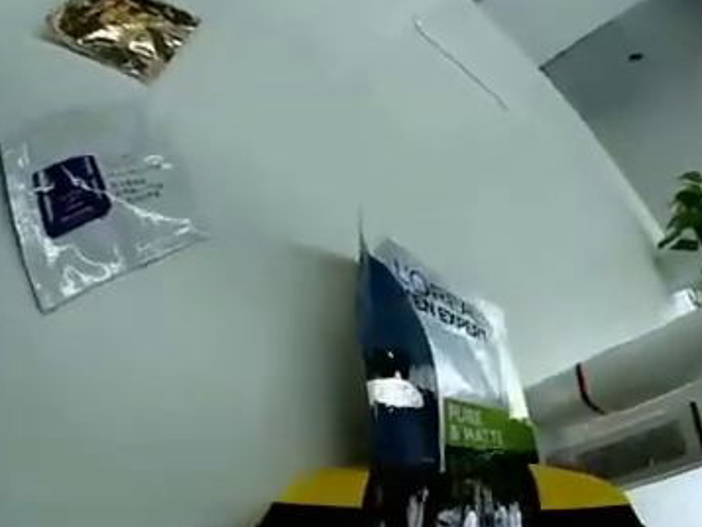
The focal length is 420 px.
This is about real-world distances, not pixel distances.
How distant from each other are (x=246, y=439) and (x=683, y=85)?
3.51m

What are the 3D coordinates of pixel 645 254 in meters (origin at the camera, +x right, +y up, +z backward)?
(0.627, 0.025, -0.730)

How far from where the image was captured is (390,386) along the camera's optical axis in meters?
0.13

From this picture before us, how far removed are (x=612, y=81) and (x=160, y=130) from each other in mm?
3698

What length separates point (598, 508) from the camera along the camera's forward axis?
71mm

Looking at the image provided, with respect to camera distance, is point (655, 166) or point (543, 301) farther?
point (655, 166)

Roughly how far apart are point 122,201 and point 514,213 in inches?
10.92

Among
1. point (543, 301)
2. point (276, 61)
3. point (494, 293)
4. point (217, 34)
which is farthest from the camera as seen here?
point (543, 301)

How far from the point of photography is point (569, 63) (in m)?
3.15

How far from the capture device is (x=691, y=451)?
11.8 centimetres

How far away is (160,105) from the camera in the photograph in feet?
0.48

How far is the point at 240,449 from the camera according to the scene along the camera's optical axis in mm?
108

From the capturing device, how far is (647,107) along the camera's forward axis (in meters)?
2.40

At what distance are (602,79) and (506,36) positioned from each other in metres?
2.76

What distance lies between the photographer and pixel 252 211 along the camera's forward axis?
0.15 m

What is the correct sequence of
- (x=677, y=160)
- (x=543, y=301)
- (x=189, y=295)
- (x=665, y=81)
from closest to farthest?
(x=189, y=295)
(x=543, y=301)
(x=677, y=160)
(x=665, y=81)

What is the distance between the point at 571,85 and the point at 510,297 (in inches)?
146.19

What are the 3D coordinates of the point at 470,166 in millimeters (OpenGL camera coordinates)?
(88, 74, -296)

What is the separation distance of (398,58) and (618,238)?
48.1cm

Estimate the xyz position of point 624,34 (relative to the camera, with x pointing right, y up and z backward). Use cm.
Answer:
(230.6, 215.7, -272.9)

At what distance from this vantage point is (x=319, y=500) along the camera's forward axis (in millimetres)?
91

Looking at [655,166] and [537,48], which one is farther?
[537,48]
